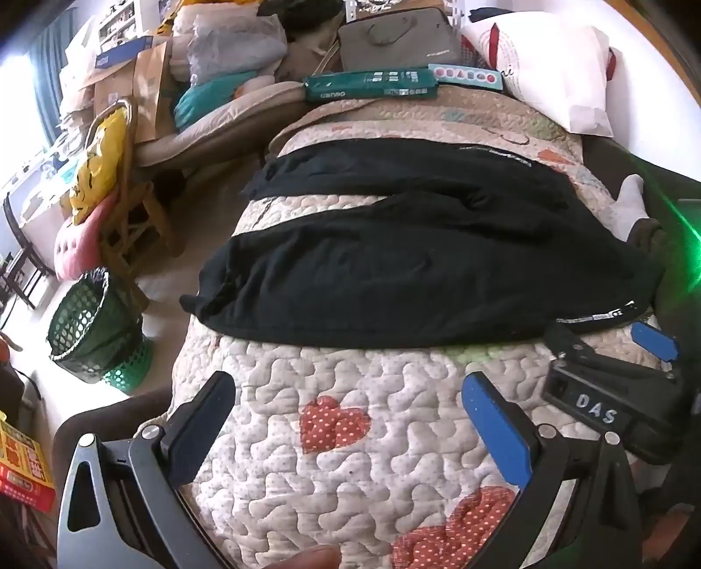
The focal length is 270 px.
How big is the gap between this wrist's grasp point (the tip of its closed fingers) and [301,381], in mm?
63

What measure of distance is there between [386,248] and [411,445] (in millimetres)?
171

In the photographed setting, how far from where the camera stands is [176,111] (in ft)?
1.69

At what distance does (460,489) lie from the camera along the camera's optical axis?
12.5 cm

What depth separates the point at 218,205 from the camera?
1003mm

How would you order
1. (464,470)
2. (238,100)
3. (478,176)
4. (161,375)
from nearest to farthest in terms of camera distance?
(464,470) < (478,176) < (238,100) < (161,375)

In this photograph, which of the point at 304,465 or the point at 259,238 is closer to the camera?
the point at 304,465

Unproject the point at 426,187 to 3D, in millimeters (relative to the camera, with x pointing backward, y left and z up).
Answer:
(-278, -87, 120)

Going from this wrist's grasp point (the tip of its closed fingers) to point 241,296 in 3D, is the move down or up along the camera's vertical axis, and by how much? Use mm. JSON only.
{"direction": "up", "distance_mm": 32}

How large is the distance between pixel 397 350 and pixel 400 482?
0.09m

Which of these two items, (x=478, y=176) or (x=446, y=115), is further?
(x=446, y=115)

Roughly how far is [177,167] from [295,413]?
0.77 m

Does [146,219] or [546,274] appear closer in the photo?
[546,274]

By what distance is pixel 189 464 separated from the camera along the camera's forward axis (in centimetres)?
6.2

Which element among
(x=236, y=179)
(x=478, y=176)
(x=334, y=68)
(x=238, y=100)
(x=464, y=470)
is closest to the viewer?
(x=464, y=470)

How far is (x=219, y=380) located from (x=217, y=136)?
2.130 ft

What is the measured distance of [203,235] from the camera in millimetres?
882

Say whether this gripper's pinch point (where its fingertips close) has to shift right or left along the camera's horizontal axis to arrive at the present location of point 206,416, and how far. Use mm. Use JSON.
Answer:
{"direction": "left", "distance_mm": 51}

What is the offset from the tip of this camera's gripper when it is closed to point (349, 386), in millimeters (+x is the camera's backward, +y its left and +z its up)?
(-43, -1, -27)

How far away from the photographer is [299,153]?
0.40m

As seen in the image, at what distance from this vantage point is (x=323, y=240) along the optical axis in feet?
0.85

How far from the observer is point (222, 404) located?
0.09 m

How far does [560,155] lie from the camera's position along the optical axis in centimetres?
39.6

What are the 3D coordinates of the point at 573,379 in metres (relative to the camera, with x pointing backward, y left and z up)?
(-0.082, -0.097, -0.037)

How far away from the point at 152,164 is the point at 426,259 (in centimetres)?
80.0

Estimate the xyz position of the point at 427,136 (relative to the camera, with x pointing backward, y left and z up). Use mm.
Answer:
(-436, -151, 302)

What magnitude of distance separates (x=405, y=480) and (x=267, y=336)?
14.4cm
